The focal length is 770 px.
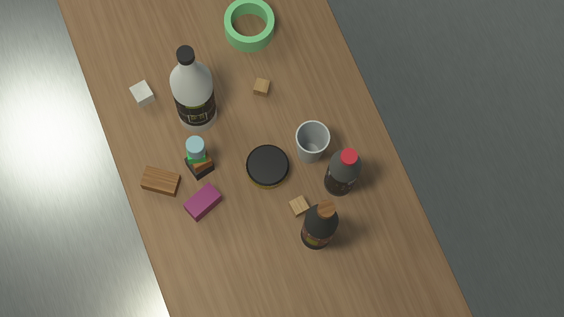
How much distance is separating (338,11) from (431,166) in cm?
55.9

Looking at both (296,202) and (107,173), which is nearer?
(296,202)

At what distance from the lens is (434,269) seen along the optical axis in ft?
4.866

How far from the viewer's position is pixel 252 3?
5.184 feet

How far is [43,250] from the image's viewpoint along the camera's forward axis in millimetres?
2120

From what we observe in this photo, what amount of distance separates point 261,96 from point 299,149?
176mm

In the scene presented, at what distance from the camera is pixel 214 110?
1505 millimetres

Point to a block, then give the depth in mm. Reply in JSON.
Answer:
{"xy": [142, 94], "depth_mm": 1529}

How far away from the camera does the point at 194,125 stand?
1.504 meters

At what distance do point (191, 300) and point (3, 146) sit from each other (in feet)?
3.357

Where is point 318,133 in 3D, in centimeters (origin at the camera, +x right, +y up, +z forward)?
(7.0, 4.8, 149.0)

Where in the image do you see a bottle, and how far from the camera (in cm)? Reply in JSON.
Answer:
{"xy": [342, 172], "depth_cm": 138.2}

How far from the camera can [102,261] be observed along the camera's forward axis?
2117 millimetres

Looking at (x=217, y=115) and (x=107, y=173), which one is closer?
(x=217, y=115)

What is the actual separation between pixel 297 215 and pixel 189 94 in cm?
32.2

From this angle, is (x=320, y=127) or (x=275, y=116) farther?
(x=275, y=116)

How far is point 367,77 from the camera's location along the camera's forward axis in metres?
2.299

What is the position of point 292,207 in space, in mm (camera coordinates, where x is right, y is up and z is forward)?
(20, -95, 1478)

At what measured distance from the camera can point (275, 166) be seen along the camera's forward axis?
4.904ft
